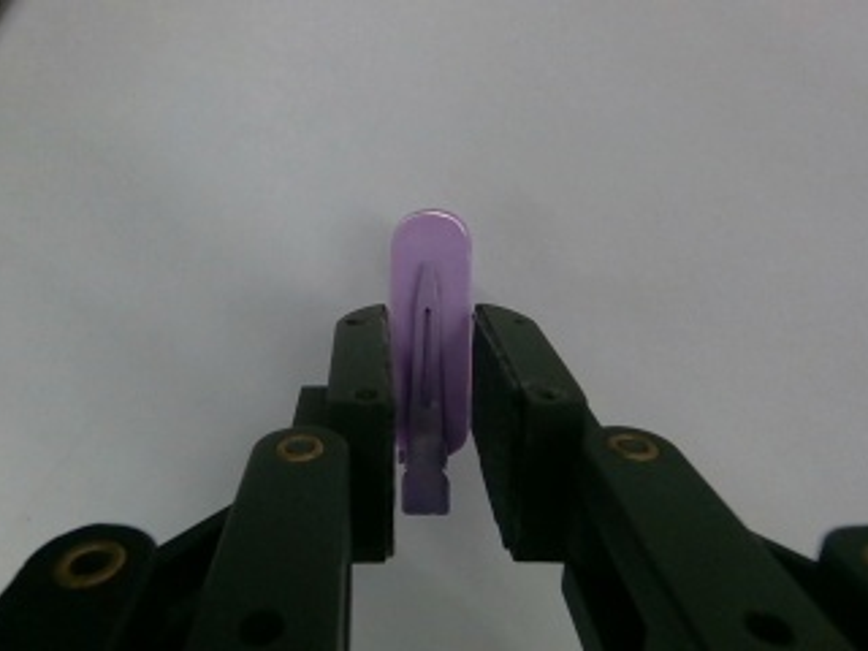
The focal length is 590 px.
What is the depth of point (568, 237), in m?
0.13
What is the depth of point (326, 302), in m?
0.13
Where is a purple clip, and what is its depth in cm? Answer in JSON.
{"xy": [429, 305], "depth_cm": 8.7}
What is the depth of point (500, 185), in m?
0.13
